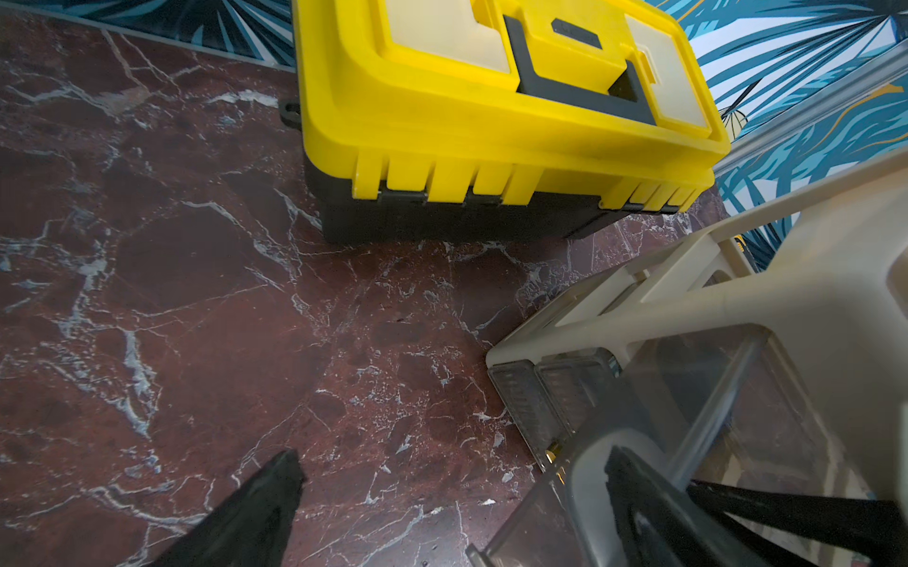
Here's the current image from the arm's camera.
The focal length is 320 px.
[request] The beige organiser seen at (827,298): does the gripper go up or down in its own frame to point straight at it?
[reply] It's up in the gripper's frame.
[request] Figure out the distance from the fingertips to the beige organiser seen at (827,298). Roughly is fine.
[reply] I'd put it at 14 cm.
